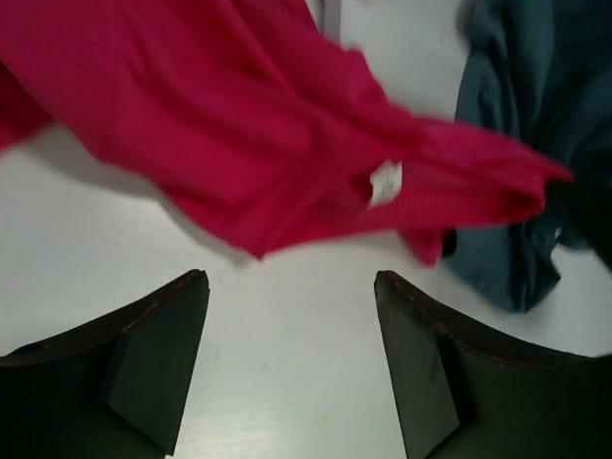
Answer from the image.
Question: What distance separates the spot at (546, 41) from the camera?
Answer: 0.422m.

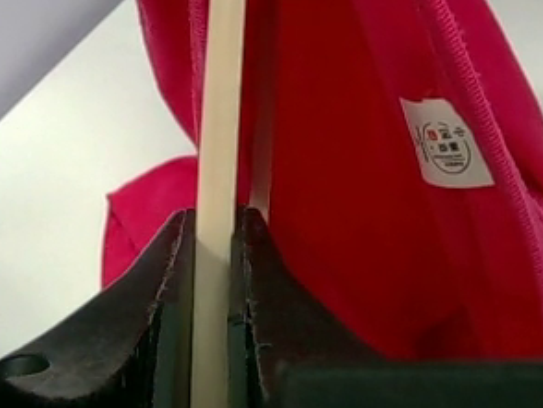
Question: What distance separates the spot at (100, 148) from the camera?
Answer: 0.582m.

